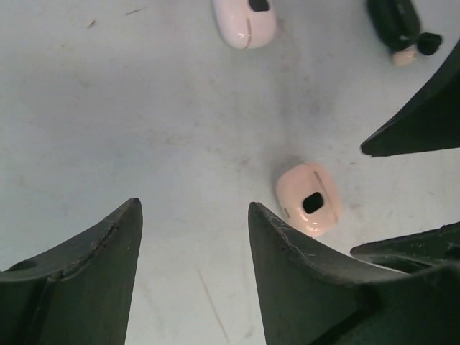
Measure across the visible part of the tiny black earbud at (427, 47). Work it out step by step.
Actual size ≈ 2.2 cm
Opposite edges: (425, 55), (432, 33)
Apparent size = √((432 - 425)² + (55 - 33)²) = 23 px
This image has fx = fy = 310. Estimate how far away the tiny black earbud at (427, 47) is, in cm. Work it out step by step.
Distance from the camera = focal length × actual size / apparent size = 310 × 2.2 / 23 = 29.7 cm
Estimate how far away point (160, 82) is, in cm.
22.2
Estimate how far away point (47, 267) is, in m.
0.075
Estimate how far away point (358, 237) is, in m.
0.262
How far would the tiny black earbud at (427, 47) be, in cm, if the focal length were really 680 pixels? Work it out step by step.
Distance from the camera = focal length × actual size / apparent size = 680 × 2.2 / 23 = 65.0 cm
